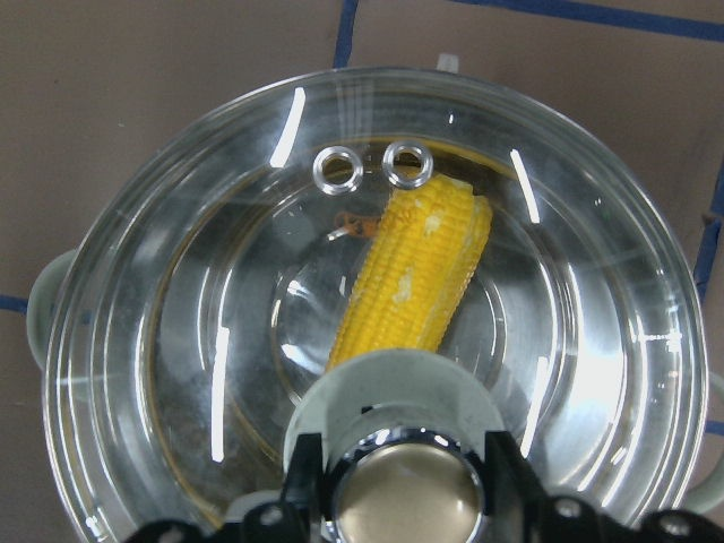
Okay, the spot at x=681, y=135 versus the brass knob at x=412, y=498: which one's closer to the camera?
the brass knob at x=412, y=498
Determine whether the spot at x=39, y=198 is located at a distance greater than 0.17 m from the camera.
yep
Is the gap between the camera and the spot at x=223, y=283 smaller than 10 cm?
nope
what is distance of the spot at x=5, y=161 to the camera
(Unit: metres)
about 0.344 m
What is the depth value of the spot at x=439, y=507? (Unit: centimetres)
about 13.8 cm
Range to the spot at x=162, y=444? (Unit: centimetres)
about 22.9 cm
